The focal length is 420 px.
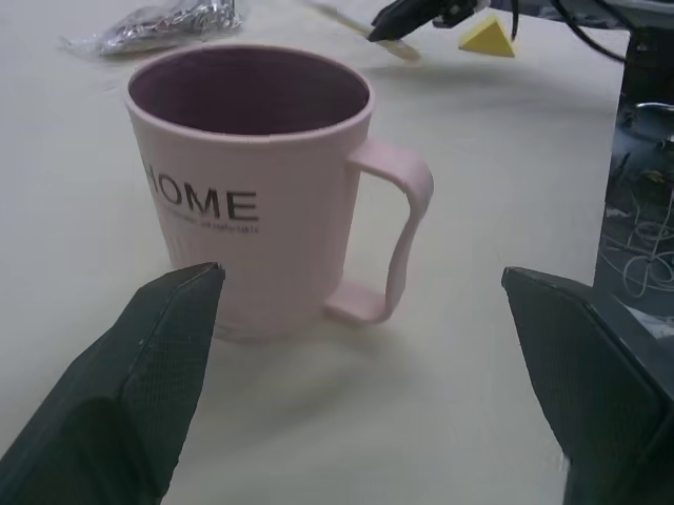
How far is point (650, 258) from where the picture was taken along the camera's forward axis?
1.26m

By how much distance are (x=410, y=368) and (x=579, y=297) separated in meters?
0.11

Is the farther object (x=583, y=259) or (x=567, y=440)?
(x=583, y=259)

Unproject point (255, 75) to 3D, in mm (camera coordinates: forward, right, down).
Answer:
(166, -33, -72)

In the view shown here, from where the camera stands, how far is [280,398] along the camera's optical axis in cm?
16.0

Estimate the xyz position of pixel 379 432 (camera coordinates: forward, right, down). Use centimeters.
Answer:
(15.3, 1.6, 6.6)

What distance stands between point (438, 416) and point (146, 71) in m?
0.16

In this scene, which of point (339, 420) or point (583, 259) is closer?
point (339, 420)

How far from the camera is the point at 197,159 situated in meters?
0.12

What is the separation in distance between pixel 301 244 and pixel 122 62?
0.38 meters

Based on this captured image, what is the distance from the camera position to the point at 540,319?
0.09 m

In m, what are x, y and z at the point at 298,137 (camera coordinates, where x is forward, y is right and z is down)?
(0.115, -0.011, -0.033)

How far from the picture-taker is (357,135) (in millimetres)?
131

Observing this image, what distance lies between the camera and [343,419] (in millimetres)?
156

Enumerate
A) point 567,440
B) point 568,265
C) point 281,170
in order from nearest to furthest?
point 567,440 → point 281,170 → point 568,265

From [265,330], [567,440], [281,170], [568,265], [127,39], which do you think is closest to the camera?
[567,440]

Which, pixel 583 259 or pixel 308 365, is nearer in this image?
pixel 308 365

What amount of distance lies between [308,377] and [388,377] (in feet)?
0.11

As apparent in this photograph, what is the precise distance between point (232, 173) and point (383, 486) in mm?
113

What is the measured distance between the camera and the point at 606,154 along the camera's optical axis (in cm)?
33.2

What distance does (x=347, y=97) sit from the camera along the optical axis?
0.16 m

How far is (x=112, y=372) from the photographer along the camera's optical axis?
0.06 meters
